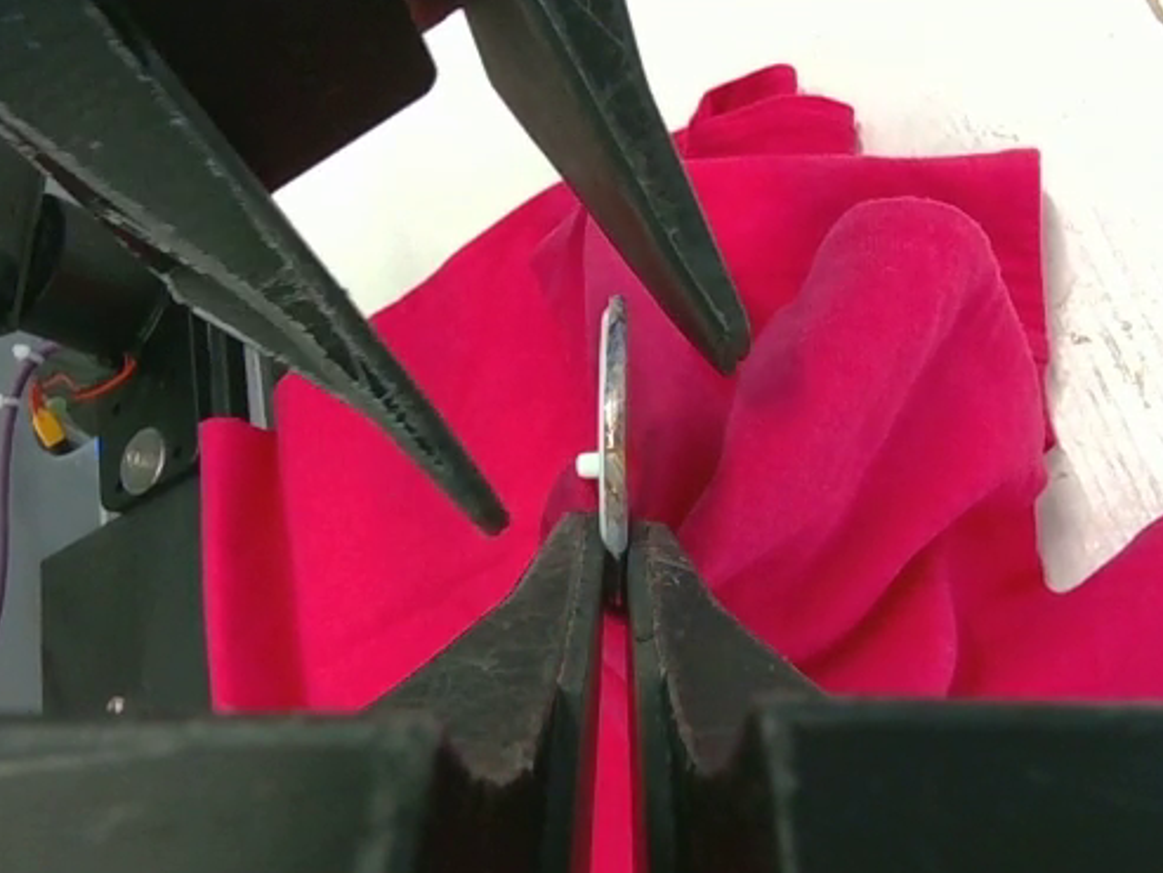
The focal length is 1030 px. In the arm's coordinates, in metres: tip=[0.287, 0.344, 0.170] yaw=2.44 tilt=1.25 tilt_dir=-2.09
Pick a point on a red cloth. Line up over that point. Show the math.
Red cloth: at (838, 470)
Spot straight below the gripper: (907, 647)
Error right in the picture: about 0.018 m (measured in the arm's xy plane; from this camera angle, the point appears left of the landing spot)
Error up in the picture: about 0.022 m
Picture right, in the arm's axes = (cos(yaw), sin(yaw)) = (cos(2.44), sin(2.44)) = (-0.764, 0.645)
Picture up, in the arm's axes = (-sin(yaw), cos(yaw)) = (-0.645, -0.764)
Move = error right * picture right + error up * picture up = 0.018 * (-0.764, 0.645) + 0.022 * (-0.645, -0.764) = (-0.028, -0.005) m
Target = tip + move = (0.287, 0.344) + (-0.028, -0.005) = (0.259, 0.339) m
Length of the move = sqrt((-0.028)^2 + (-0.005)^2) = 0.028 m
Lined up to begin with (within 0.02 m)? 0.028 >= 0.02, so no
